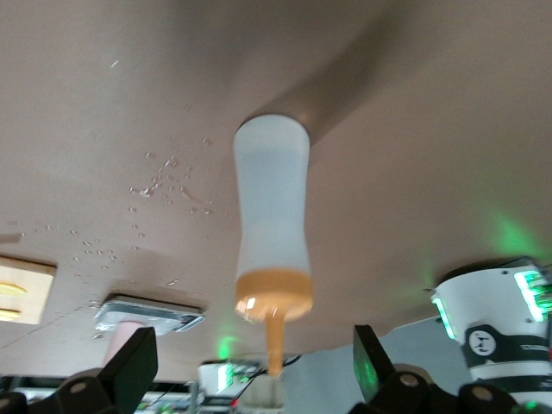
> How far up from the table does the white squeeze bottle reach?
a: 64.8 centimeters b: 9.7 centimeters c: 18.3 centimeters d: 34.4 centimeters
c
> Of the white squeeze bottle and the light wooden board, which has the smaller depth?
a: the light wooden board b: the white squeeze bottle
b
